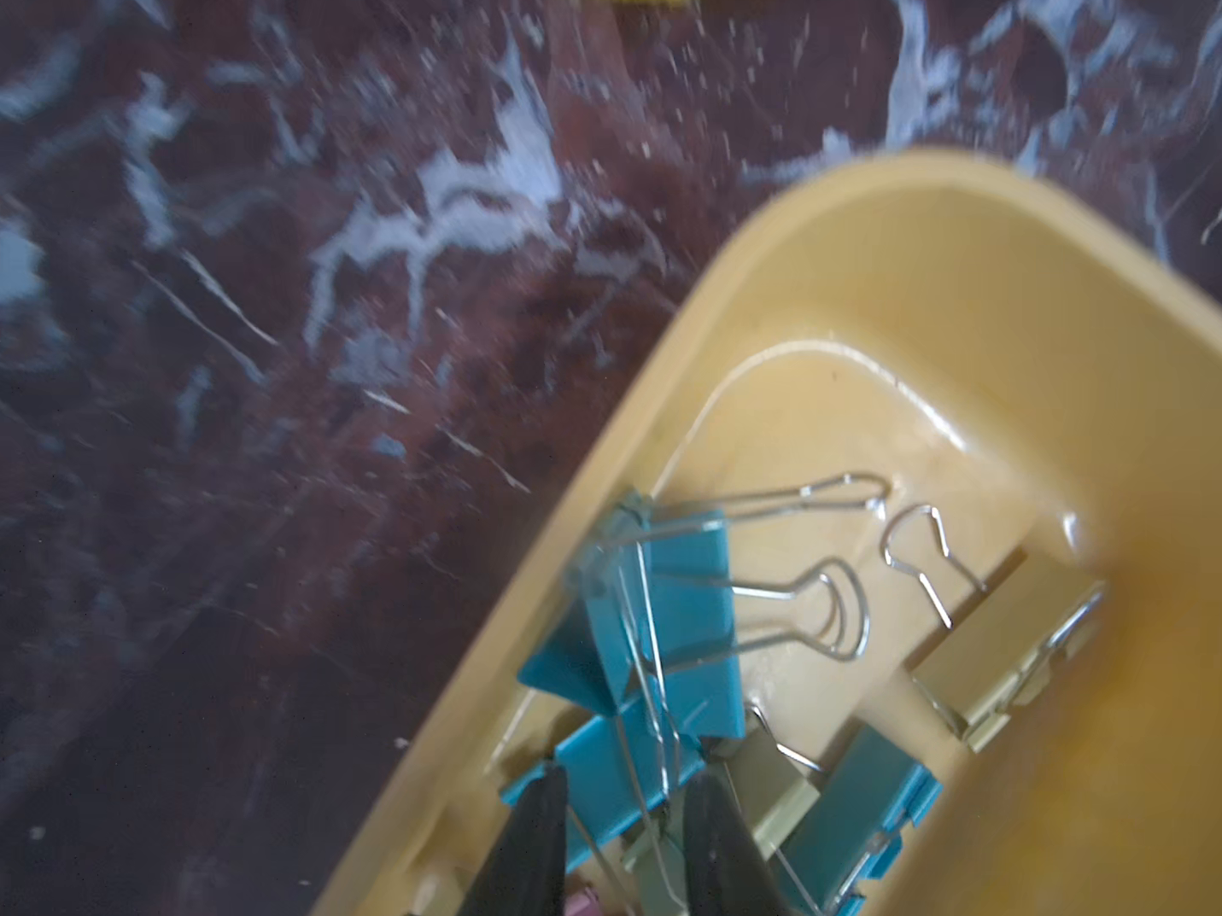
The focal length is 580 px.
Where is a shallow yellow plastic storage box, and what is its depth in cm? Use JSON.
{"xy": [930, 329], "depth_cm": 14.7}
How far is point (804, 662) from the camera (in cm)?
16.6
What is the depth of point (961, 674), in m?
0.156
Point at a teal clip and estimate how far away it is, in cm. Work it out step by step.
Pixel: (844, 844)
Endpoints: (809, 895), (904, 752)
Size in pixels = sqrt((904 - 809)**2 + (895 - 752)**2) = 172 px
True size ~ 4.1 cm
Distance = focal length * true size / size in pixels = 580 * 4.1 / 172 = 13.8 cm
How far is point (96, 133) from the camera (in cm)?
15.3
